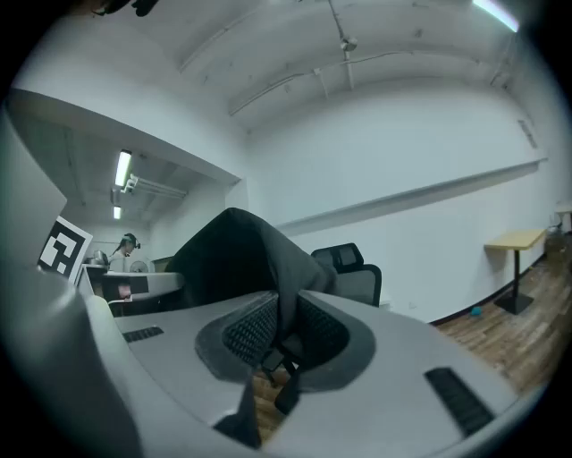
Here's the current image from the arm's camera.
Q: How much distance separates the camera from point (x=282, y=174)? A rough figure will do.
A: Approximately 1.5 m.
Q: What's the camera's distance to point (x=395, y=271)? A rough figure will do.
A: Estimated at 1.0 m.
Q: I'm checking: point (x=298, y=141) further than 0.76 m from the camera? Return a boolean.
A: True
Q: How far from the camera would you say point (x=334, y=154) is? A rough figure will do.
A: That's 1.2 m.
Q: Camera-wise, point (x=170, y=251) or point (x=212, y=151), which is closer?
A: Point (x=212, y=151) is in front.
